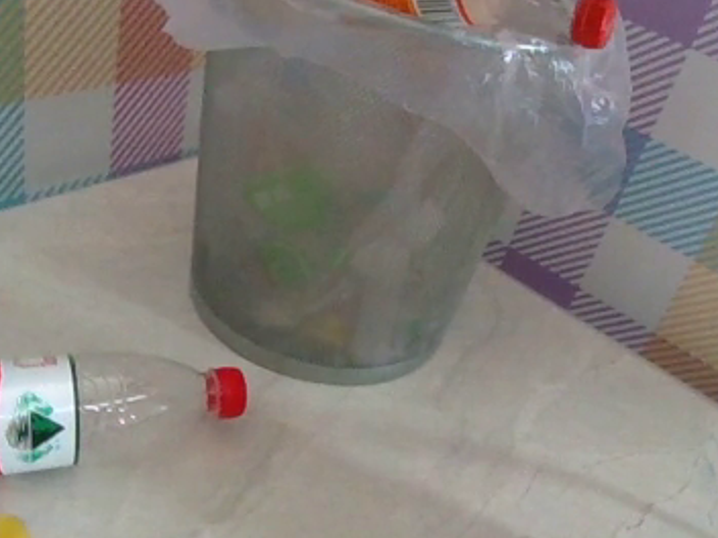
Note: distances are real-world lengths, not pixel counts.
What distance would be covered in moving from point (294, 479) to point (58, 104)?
1.272 feet

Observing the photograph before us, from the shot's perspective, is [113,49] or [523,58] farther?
[113,49]

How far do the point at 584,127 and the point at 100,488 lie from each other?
35.2 cm

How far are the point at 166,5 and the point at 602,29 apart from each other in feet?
0.815

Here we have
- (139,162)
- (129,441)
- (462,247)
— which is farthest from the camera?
(139,162)

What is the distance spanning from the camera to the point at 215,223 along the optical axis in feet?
1.853

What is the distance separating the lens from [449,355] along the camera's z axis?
65.0cm

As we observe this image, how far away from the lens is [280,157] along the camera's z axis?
49.7cm

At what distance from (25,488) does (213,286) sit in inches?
7.27

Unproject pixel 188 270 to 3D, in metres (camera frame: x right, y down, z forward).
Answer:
(-0.136, 0.001, 0.662)

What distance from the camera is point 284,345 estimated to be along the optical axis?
1.890ft

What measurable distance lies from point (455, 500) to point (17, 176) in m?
0.452

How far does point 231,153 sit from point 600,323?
0.459 meters

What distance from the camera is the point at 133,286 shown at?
632mm

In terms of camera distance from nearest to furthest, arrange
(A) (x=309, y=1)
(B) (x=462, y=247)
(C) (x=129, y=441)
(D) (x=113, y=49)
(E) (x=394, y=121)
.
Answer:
1. (A) (x=309, y=1)
2. (E) (x=394, y=121)
3. (C) (x=129, y=441)
4. (B) (x=462, y=247)
5. (D) (x=113, y=49)

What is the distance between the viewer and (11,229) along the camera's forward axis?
653 millimetres

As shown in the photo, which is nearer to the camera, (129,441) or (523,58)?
(523,58)

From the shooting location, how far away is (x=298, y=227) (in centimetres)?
52.0

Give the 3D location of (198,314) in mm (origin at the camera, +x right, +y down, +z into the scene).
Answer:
(-119, 34, 616)

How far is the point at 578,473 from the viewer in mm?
570

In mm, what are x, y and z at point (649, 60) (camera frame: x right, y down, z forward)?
(262, -188, 697)

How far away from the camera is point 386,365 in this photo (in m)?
0.597

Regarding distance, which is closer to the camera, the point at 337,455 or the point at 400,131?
the point at 400,131
